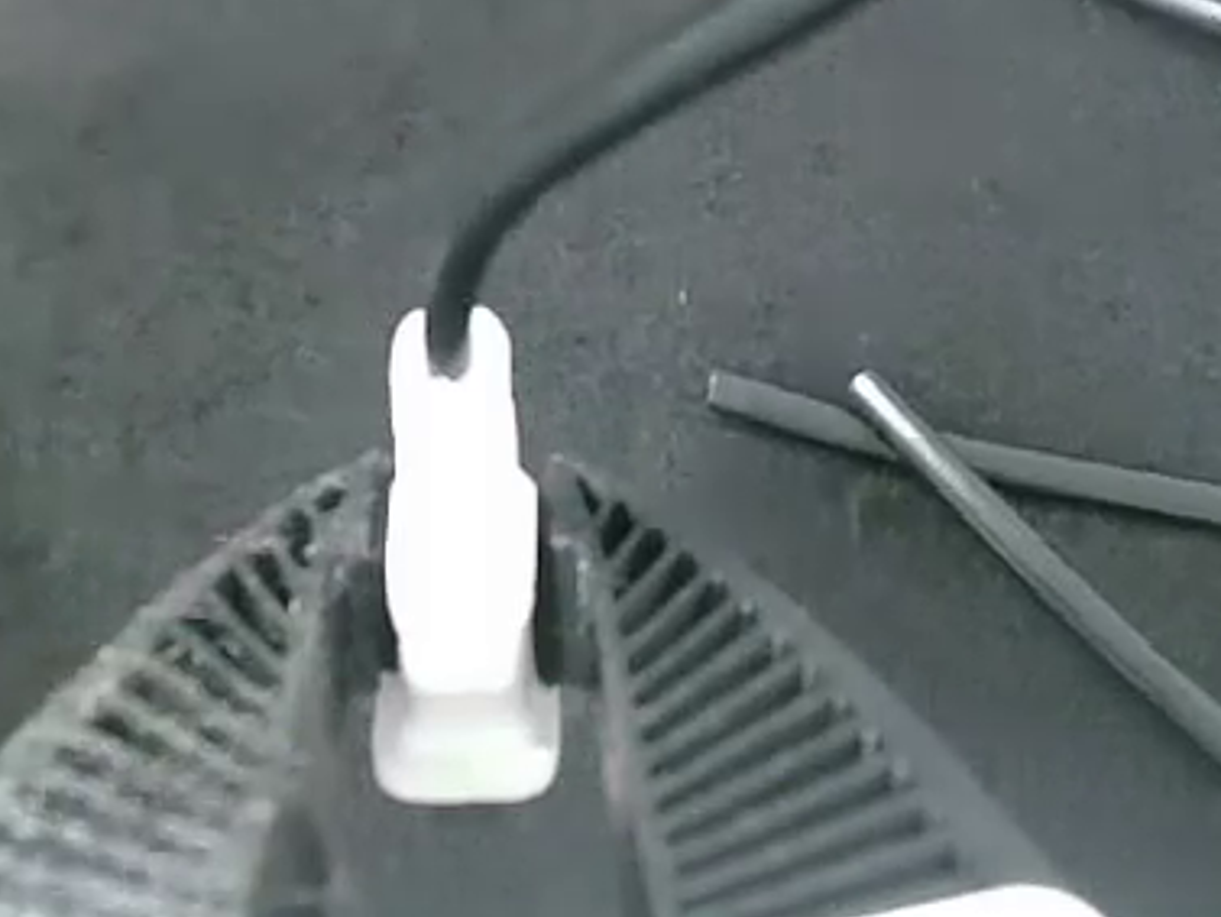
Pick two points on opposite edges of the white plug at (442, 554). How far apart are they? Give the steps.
Real size ≈ 1.2 cm
Endpoints: (387, 554), (536, 554)
Size in the image = 536 − 387 = 149 px
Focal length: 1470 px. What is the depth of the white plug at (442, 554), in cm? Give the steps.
Distance from the camera = focal length × real size / size in the image = 1470 × 1.2 / 149 = 11.8 cm
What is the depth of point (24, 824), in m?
0.09
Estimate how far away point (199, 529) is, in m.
0.19
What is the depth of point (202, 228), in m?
0.20
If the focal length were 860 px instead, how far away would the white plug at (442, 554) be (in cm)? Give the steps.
Distance from the camera = focal length × real size / size in the image = 860 × 1.2 / 149 = 6.9 cm
